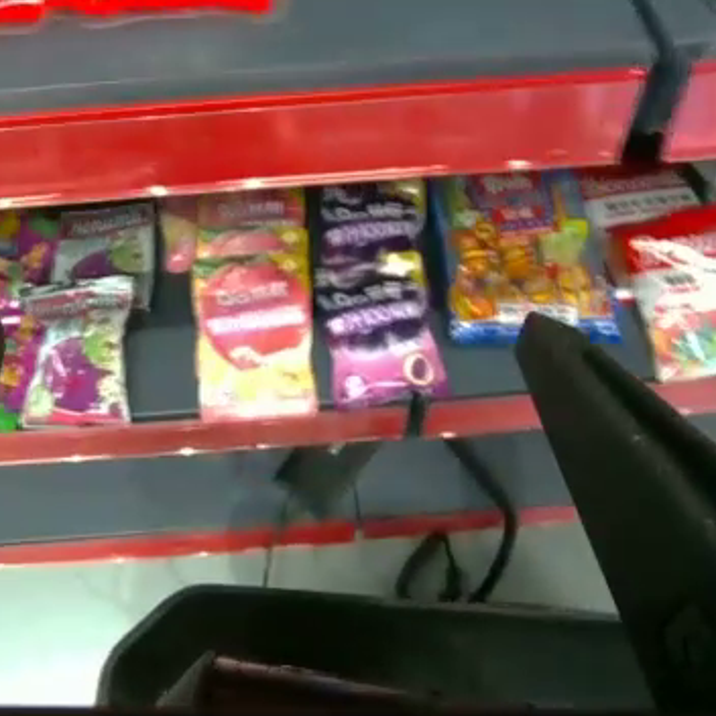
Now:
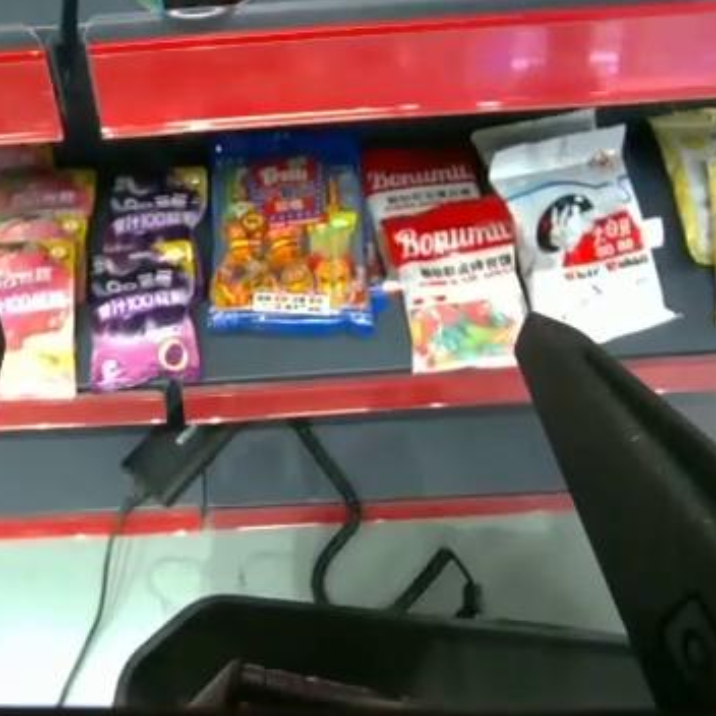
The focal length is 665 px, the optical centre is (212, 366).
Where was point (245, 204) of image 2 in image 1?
[472, 213]
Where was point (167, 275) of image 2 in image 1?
[396, 287]
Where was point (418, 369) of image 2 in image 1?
[665, 377]
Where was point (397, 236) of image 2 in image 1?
[633, 243]
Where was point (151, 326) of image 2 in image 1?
[393, 340]
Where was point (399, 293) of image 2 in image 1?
[633, 302]
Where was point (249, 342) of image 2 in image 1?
[494, 355]
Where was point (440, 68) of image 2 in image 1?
out of view
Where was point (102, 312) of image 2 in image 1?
[335, 326]
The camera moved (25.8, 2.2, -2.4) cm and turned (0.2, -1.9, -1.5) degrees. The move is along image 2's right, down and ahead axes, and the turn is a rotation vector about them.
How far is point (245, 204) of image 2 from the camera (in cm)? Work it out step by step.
In image 1: (472, 213)
Lens distortion: small
Corrected for the turn = (472, 213) rotated by (-0.2, 1.9, 1.5) degrees = (502, 221)
Shift in x = 502 - 245 = 257 px
Pixels from centre = 502 - 212 = 290 px
Depth = (focal length · move right - pixels from centre · move ahead) / shift = (665 · 25.8 - 290 · (-2.4)) / 257 = (17157 - (-696)) / 257 = 17853 / 257 = 69.5 cm
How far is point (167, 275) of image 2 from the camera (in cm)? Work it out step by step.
In image 1: (396, 287)
Lens distortion: small
Corrected for the turn = (396, 287) rotated by (-0.2, 1.9, 1.5) degrees = (422, 294)
Shift in x = 422 - 167 = 255 px
Pixels from centre = 422 - 212 = 210 px
Depth = (focal length · move right - pixels from centre · move ahead) / shift = (665 · 25.8 - 210 · (-2.4)) / 255 = (17157 - (-504)) / 255 = 17661 / 255 = 69.3 cm
